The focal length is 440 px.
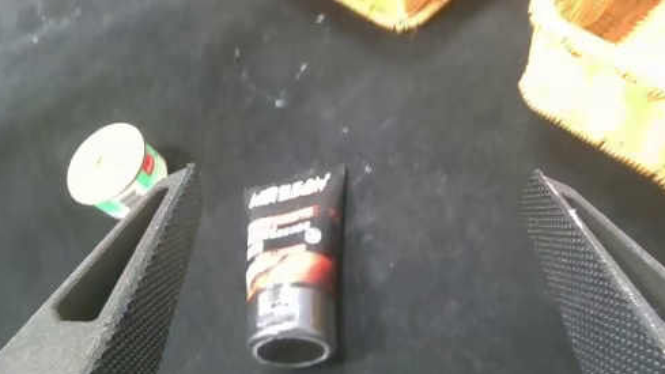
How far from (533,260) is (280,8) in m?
0.31

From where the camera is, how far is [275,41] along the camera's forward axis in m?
0.39

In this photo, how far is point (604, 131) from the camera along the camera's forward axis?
25.4cm

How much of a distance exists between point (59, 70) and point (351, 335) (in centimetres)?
42.3

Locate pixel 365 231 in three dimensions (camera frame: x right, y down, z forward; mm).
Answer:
(21, 29, 285)

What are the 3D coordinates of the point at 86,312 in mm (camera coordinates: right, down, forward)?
(-50, 25, 88)

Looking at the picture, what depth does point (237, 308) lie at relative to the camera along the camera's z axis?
0.932 ft

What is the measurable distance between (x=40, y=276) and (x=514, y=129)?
370mm

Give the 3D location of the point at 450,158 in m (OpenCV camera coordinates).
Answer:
(0.078, -0.019, 0.292)

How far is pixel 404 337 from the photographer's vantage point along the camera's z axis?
24.7 cm

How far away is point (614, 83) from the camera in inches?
8.75

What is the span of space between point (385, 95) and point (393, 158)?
55 millimetres

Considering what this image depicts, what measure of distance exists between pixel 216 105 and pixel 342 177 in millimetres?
140

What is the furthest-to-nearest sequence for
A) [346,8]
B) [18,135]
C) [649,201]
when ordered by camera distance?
[18,135]
[346,8]
[649,201]

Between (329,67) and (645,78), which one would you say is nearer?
(645,78)

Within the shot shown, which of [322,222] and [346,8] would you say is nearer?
[322,222]

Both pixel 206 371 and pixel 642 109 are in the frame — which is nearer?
pixel 642 109

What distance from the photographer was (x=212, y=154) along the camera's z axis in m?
0.35

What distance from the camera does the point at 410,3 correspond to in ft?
1.10

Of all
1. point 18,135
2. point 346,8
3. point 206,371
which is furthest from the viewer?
point 18,135

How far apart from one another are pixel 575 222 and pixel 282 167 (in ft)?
0.79

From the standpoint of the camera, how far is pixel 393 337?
249mm

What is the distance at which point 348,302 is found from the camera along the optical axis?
266 mm
